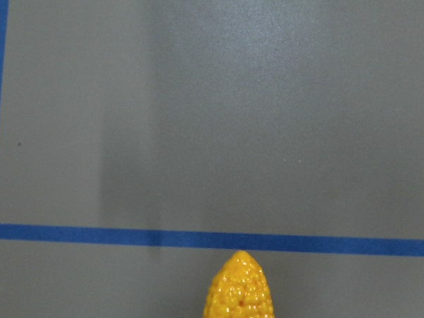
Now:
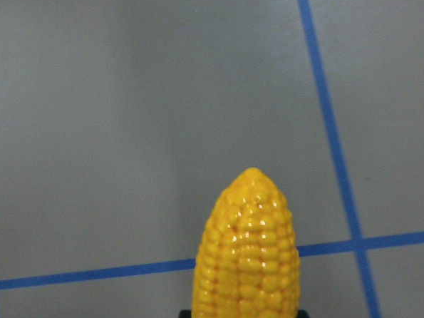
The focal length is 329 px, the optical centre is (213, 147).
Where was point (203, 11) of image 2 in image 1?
out of view
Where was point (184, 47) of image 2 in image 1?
out of view
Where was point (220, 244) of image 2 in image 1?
moved
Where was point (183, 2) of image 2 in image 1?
out of view
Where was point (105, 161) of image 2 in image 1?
out of view
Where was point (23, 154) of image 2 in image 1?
out of view
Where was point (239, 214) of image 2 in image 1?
moved
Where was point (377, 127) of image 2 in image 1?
[60, 75]
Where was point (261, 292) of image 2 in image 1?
out of view
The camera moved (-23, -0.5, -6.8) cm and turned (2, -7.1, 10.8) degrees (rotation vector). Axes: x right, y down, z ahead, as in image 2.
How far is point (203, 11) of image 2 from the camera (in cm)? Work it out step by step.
In image 1: out of view, so can't triangulate
Depth by eye ≈ 34.1 cm
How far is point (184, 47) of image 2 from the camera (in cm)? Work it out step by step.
In image 1: out of view, so can't triangulate
Depth by eye ≈ 34.2 cm
